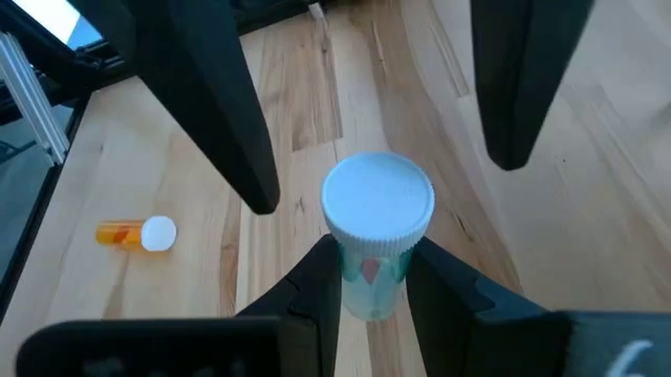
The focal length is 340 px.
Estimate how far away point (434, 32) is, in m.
0.287
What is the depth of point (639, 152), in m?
0.193
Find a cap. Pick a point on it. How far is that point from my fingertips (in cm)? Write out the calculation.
Where the fingertips would meet: at (375, 246), depth ≈ 10.9 cm
Cap: at (379, 199), depth ≈ 7.8 cm
Forward = object depth − fingertip depth = 7.8 − 10.9 = -3.1 cm
Right of the fingertips ≈ -0.2 cm
Down from the fingertips ≈ -1.6 cm
Straight-line distance = √(forward² + right² + down²) = √((-3.1)² + (-0.2)² + (-1.6)²) = 3.5 cm
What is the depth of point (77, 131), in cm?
38.9
